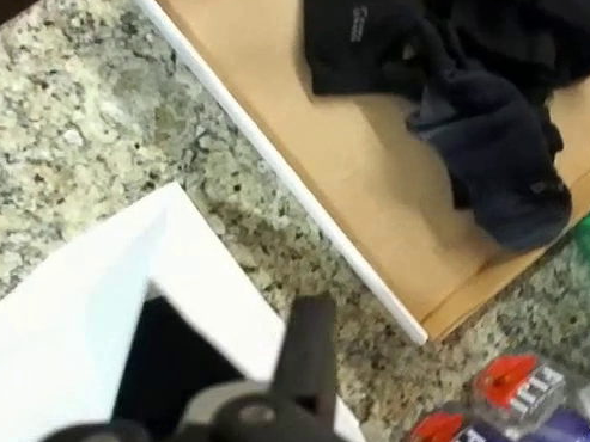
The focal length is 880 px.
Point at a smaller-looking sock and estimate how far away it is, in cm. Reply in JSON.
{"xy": [476, 122], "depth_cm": 62.3}
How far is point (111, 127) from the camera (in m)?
0.603
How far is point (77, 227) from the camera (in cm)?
60.4
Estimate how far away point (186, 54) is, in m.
0.589
